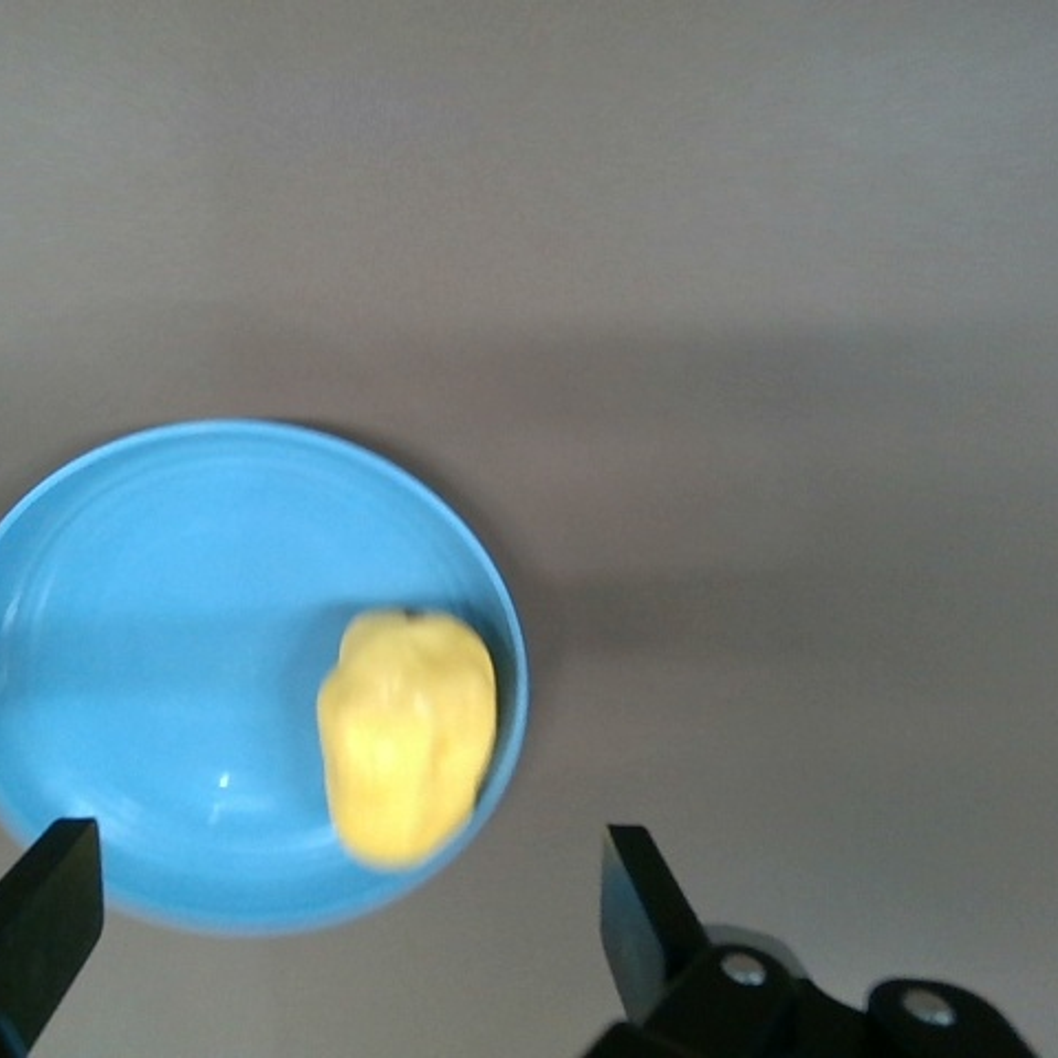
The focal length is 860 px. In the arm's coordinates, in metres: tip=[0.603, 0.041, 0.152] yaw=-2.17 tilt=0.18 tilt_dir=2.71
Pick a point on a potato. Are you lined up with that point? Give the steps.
Potato: pixel (406, 735)
Going straight down, the gripper lands at: (367, 578)
Error right in the image ≈ 0.012 m
Error up in the image ≈ -0.038 m
Image right, in the arm's axes = (cos(yaw), sin(yaw)) = (cos(-2.17), sin(-2.17)) = (-0.564, -0.826)
Image up, in the arm's axes = (-sin(yaw), cos(yaw)) = (0.826, -0.564)
Move = error right × image right + error up × image up = 0.012 × (-0.564, -0.826) + (-0.038) × (0.826, -0.564) = (-0.038, 0.012) m
Goal = tip + move = (0.603, 0.041) + (-0.038, 0.012) = (0.565, 0.053) m
Distance to move = √((-0.038)² + 0.012²) = 0.040 m
Lined up (within 0.02 m)? 0.040 ≥ 0.02, so no
